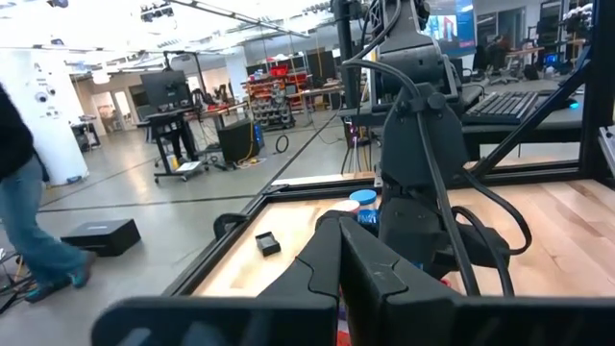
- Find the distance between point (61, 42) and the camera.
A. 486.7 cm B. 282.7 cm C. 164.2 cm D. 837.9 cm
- A.
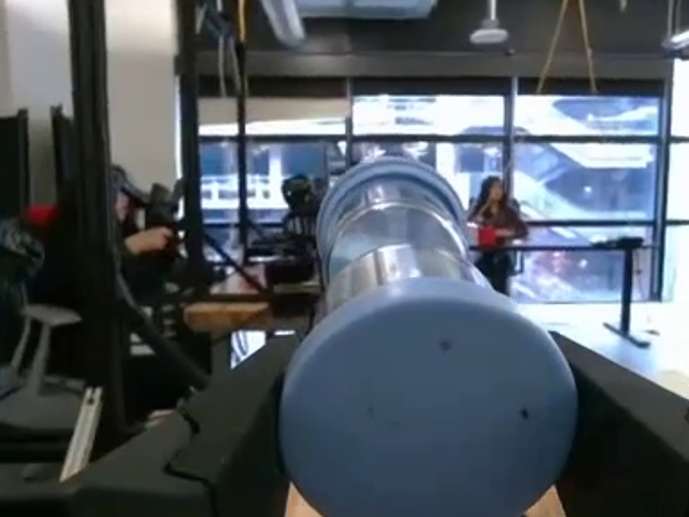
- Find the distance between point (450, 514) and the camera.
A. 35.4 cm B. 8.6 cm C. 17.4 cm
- B.
